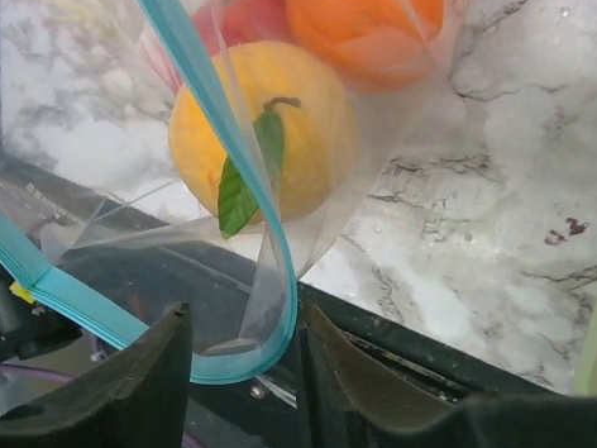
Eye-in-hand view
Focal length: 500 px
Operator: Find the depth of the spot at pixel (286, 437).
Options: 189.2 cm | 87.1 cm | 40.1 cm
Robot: 40.1 cm
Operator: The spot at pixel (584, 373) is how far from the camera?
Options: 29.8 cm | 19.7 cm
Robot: 19.7 cm
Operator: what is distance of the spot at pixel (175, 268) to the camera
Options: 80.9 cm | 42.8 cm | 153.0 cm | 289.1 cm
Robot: 42.8 cm
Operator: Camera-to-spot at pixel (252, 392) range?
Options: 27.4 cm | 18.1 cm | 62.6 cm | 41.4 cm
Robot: 41.4 cm
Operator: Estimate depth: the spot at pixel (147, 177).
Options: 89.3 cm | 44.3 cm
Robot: 44.3 cm
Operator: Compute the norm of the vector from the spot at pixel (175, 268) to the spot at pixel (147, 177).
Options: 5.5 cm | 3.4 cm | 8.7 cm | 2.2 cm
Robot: 8.7 cm
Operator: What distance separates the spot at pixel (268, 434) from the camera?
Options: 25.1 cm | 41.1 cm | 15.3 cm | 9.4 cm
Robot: 41.1 cm
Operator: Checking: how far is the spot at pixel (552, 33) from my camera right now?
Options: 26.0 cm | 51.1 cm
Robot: 26.0 cm
